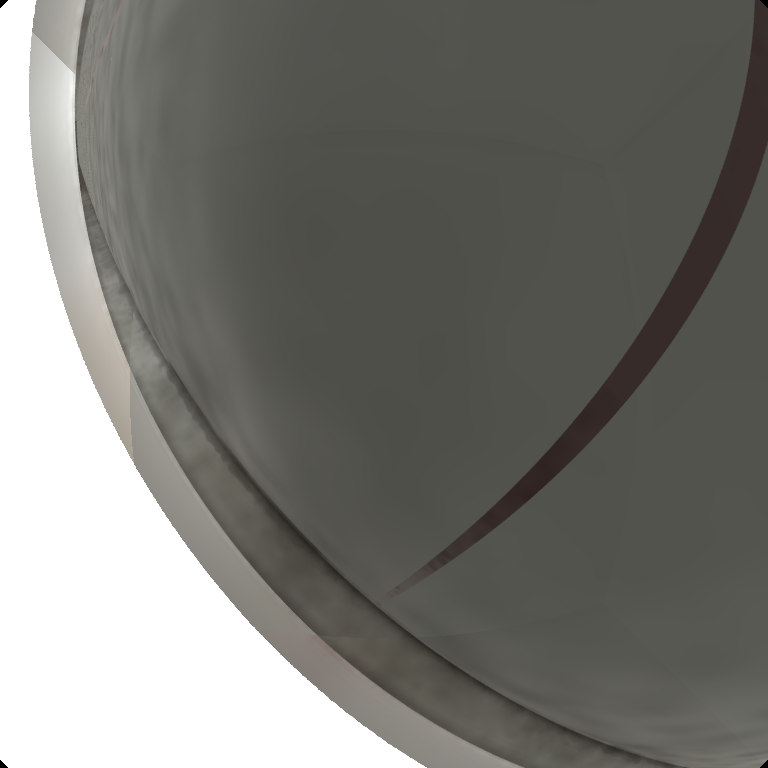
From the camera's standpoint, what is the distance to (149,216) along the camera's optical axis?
26.99 inches

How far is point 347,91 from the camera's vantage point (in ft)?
0.597

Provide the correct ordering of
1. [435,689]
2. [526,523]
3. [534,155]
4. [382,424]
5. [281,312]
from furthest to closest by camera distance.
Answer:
[435,689] → [281,312] → [382,424] → [526,523] → [534,155]

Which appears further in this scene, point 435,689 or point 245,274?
point 435,689

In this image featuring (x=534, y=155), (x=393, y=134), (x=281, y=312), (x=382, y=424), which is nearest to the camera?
(x=534, y=155)

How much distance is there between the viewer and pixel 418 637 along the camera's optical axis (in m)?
0.769

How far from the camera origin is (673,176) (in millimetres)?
91

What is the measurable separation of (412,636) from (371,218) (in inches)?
42.39

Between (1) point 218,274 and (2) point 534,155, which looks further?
(1) point 218,274

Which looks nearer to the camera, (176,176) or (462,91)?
(462,91)

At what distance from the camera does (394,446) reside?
35.9 centimetres

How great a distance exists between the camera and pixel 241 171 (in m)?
0.314

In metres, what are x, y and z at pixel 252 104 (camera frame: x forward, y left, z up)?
(0.247, 0.148, 0.315)

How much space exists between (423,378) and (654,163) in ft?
0.780

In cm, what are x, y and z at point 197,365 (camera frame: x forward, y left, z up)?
(87.8, 57.1, 5.7)

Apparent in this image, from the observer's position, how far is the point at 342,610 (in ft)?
2.701

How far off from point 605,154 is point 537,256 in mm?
76

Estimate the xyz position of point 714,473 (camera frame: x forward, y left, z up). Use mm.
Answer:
(130, -223, -60)

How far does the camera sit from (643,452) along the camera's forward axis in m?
0.168

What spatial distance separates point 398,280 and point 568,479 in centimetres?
21.0

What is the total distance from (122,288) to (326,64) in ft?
8.244

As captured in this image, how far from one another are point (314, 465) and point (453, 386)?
14.71 inches

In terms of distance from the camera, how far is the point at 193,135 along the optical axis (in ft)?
1.154
